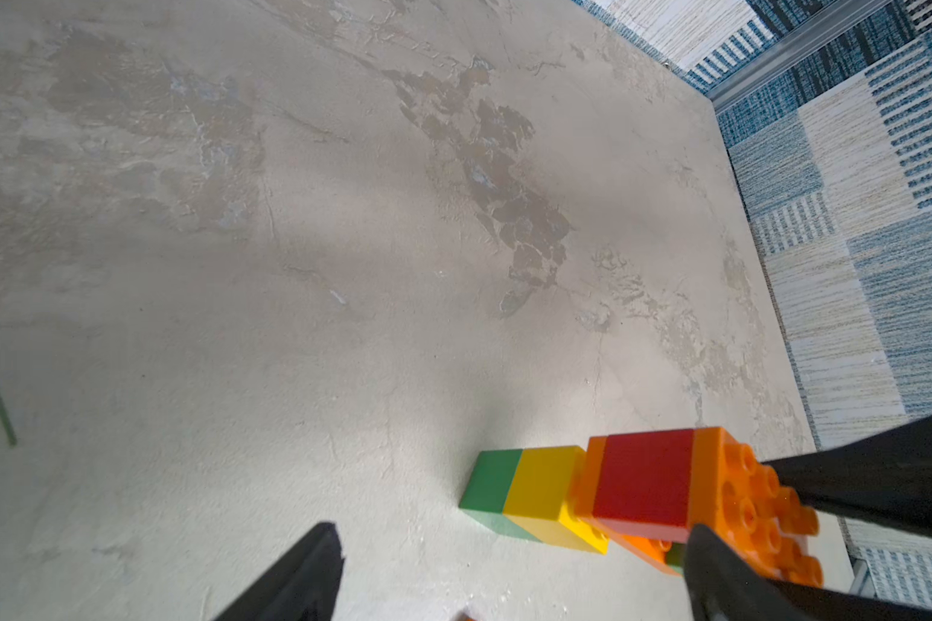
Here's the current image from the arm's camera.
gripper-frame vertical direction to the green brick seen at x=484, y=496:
down
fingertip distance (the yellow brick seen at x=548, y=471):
9 cm
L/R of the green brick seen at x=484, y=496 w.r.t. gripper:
left
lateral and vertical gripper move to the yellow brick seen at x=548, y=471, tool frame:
right by 1 cm, down by 5 cm
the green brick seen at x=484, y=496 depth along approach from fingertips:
8 cm
